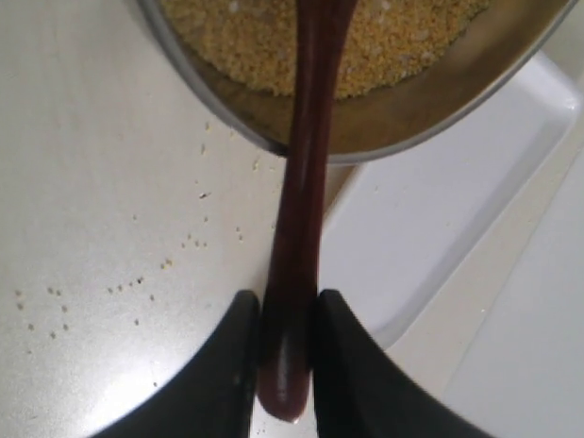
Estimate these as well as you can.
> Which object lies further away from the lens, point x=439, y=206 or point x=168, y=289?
Point x=439, y=206
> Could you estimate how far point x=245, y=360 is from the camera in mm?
Roughly 85 mm
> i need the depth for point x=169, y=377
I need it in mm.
Roughly 265 mm
